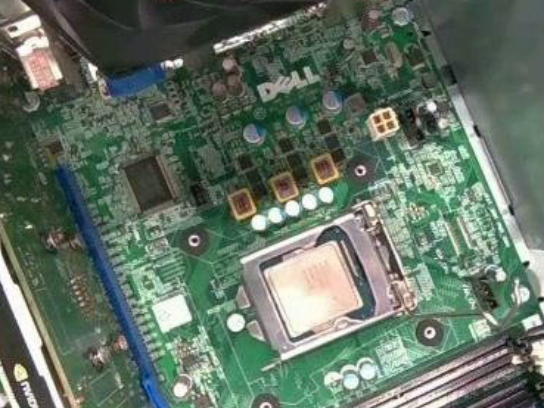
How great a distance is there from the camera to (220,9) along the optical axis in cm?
19.8

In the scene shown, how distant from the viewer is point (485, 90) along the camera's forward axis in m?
0.23

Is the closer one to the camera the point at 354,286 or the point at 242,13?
the point at 242,13

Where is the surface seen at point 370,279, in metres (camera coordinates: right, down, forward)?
(0.041, 0.031, 0.239)

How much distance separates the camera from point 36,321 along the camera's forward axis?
17.7 cm

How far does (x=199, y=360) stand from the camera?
0.24 meters

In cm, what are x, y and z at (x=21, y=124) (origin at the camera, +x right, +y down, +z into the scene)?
(-9.1, -2.9, 22.6)

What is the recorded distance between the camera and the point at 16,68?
24.4 centimetres

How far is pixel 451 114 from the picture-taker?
249 millimetres

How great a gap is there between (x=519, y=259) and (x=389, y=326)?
2.54 inches

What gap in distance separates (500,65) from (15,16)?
0.567 feet

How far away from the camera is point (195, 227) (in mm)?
248

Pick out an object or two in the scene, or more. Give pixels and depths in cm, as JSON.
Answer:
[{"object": "cpu", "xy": [317, 296], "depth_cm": 23.9}, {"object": "metal-framed socket", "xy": [381, 248], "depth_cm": 23.9}, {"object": "green motherboard", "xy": [189, 274], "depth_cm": 24.7}]

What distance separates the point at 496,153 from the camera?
0.814ft

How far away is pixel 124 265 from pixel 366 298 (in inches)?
3.94

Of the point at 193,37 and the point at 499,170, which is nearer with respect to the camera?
the point at 193,37

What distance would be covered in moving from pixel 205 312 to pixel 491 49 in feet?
0.51
